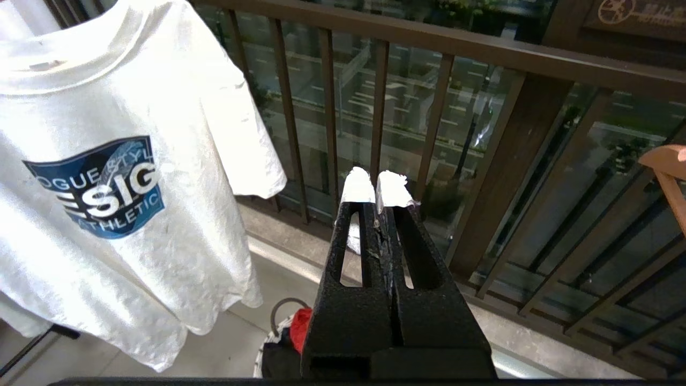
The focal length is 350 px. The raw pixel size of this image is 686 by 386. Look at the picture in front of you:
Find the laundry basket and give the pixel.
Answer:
[260, 354]

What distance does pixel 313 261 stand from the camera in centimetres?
119.6
